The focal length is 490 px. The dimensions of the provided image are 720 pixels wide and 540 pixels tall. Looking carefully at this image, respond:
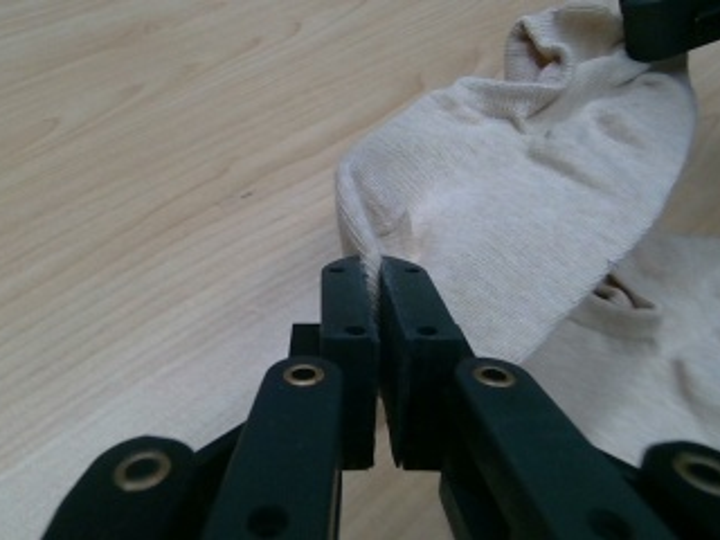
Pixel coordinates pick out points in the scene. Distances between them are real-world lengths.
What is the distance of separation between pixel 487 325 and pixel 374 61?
0.242m

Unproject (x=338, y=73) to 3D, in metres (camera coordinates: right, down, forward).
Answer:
(-0.013, -0.117, 0.291)

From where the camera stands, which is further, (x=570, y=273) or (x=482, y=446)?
(x=570, y=273)

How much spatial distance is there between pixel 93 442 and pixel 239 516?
0.134 meters

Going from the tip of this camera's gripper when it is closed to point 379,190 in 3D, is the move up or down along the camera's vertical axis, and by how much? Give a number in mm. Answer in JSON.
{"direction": "up", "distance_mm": 27}

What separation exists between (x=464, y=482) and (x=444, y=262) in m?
0.053

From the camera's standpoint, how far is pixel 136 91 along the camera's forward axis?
0.271m

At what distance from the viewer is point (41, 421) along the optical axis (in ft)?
0.509

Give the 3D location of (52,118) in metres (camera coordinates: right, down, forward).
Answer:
(-0.167, -0.083, 0.252)

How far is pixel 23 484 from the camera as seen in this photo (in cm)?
14.3

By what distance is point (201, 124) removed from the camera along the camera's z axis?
10.04 inches

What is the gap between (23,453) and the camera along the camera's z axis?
14.9cm

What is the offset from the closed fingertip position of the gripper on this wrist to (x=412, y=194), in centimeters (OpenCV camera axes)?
(1.3, -2.7, 1.4)

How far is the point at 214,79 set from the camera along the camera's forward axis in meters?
0.281

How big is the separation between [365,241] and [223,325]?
0.326ft

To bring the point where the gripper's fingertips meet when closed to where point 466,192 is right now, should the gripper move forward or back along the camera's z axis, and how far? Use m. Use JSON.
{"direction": "forward", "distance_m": 0.019}

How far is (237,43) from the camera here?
1.004ft

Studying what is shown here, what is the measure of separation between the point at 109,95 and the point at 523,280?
0.258 metres

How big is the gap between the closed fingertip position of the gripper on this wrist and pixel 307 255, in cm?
9.5

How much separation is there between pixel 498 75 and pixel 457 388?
27.2 centimetres

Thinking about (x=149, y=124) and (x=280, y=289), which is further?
(x=149, y=124)

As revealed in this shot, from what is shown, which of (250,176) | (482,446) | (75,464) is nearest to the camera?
(482,446)

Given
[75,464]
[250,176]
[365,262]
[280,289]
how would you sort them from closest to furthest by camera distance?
[365,262] → [75,464] → [280,289] → [250,176]

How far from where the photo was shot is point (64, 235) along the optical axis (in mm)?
204

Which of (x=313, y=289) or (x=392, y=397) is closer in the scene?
(x=392, y=397)

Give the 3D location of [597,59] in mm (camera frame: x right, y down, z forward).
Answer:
(81, -73, 174)

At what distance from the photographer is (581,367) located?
0.582 feet
